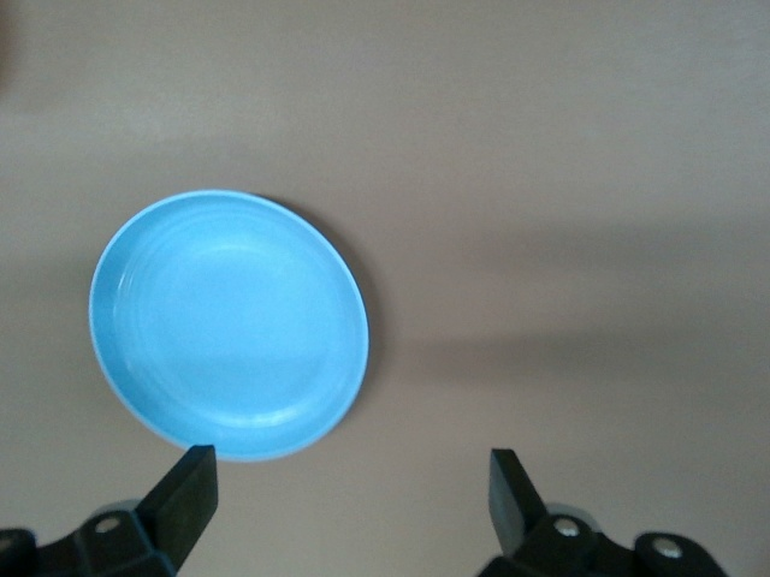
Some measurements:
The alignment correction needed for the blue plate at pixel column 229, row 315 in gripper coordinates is 10.5 centimetres left and 2.0 centimetres up.
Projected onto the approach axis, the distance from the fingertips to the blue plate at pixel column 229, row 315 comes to 18.4 centimetres.
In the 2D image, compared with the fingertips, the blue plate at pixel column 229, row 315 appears higher.
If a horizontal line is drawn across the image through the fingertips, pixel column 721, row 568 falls below it.
